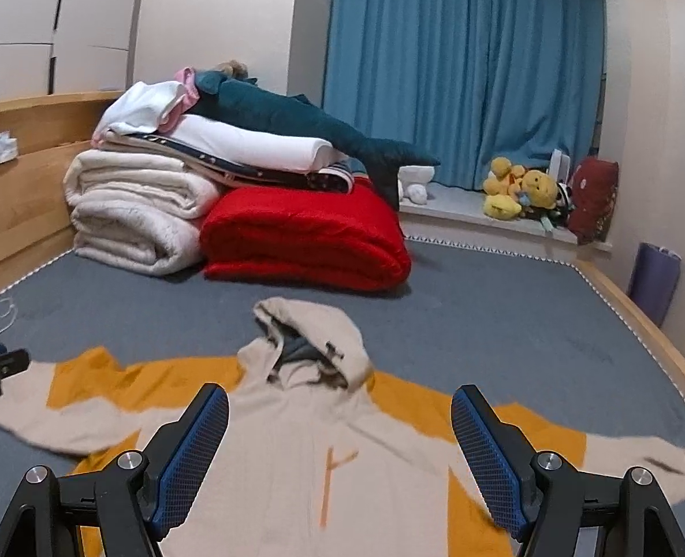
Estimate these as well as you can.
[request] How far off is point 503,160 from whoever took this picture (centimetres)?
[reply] 137.9 centimetres
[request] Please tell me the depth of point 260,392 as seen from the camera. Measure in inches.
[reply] 21.7 inches
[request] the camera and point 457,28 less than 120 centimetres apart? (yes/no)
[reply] no
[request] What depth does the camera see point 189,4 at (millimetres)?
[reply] 1105 millimetres
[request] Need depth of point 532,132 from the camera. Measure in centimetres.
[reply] 174.8 centimetres
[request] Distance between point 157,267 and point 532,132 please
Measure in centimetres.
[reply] 201.4 centimetres
